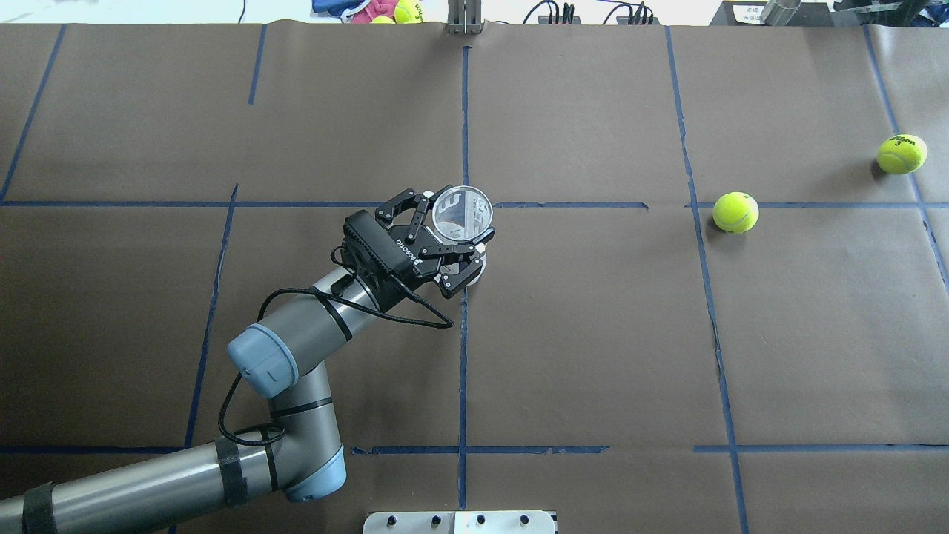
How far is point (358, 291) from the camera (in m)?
0.567
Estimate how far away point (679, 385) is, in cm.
79.1
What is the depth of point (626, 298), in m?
0.842
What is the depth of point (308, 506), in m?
0.728
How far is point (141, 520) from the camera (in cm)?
52.8
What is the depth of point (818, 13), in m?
1.101
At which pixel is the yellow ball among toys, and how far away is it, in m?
(406, 12), 1.115 m
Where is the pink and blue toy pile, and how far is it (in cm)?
(350, 12), 116.6 cm
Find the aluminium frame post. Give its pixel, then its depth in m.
(463, 15), 0.990 m
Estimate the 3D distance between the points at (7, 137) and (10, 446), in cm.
55.4
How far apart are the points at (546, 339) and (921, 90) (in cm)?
87.7
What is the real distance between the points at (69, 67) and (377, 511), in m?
0.998
